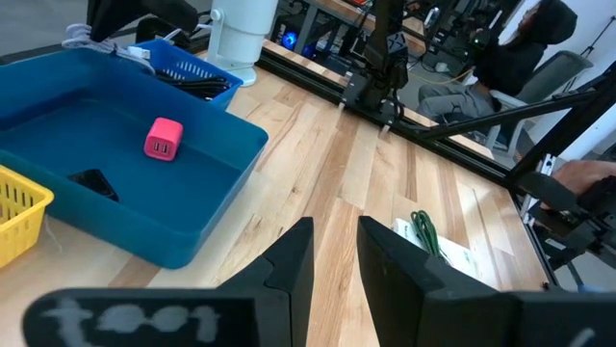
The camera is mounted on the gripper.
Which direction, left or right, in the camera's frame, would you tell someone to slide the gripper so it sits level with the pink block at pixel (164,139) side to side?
Left
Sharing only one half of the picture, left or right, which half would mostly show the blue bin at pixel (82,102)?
Left
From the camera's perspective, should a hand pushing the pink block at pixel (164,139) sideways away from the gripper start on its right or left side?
Right
